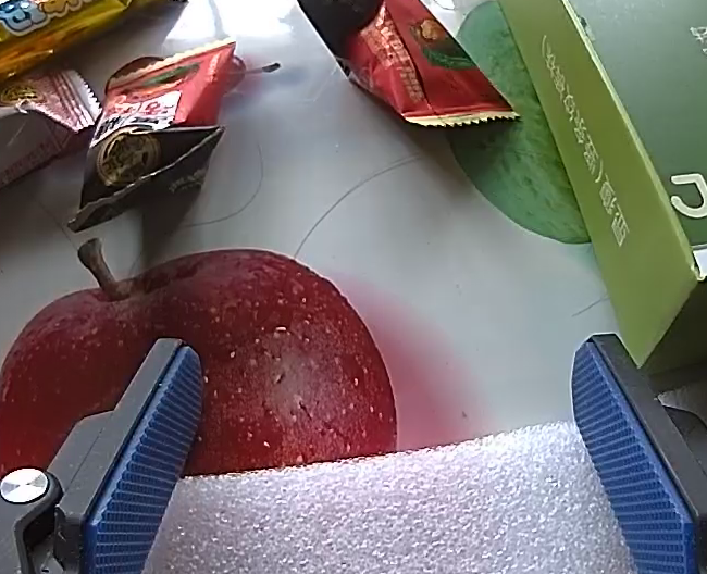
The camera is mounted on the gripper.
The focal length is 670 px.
**camera to point [20, 67] distance pls
Roughly is fine.**
Around 0.15 m

**How long would a straight line from point [20, 67] to point [494, 23] be? Roughly is fine.**
Around 0.13 m

**I want to know how far point [180, 462] is from the camera. Roughly is fine.**
Around 0.11 m

